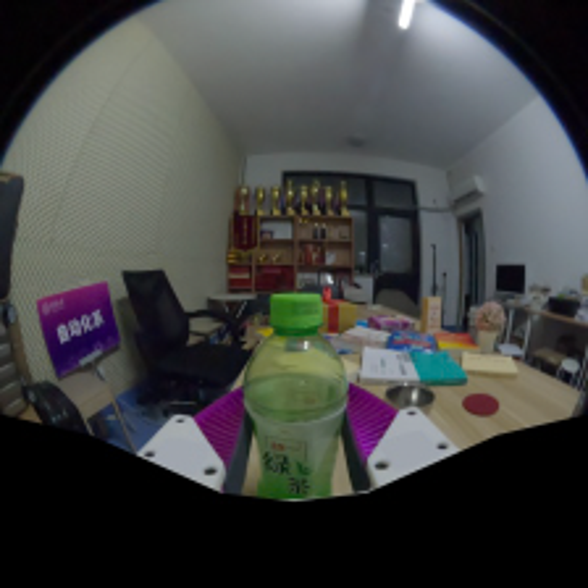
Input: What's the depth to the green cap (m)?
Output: 0.10 metres
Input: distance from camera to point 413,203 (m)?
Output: 3.33 metres
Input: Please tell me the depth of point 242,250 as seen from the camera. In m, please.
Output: 3.11 metres
